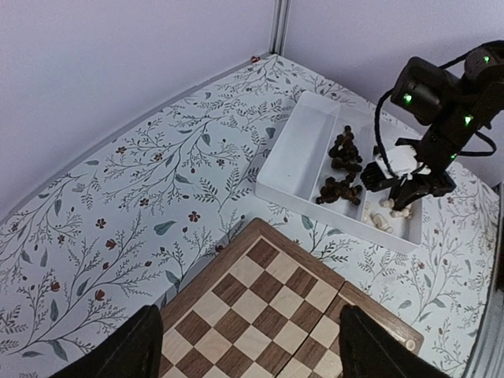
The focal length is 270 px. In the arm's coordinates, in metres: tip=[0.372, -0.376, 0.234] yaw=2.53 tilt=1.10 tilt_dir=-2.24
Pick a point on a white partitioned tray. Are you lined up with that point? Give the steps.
White partitioned tray: at (296, 168)
Spot straight below the gripper: (232, 347)
Offset right in the picture ~ 0.097 m
Offset up in the picture ~ 0.271 m
Picture right, in the arm's axes = (cos(yaw), sin(yaw)) = (cos(2.53), sin(2.53)) = (-0.819, 0.574)
Picture up, in the arm's axes = (-sin(yaw), cos(yaw)) = (-0.574, -0.819)
Move = offset right * picture right + offset up * picture up = 0.097 * (-0.819, 0.574) + 0.271 * (-0.574, -0.819) = (-0.235, -0.166) m
Target = tip + move = (0.372, -0.376) + (-0.235, -0.166) = (0.137, -0.542) m
Distance to move = sqrt((-0.235)**2 + (-0.166)**2) = 0.288 m
Lined up (within 0.02 m)? 0.288 >= 0.02, so no
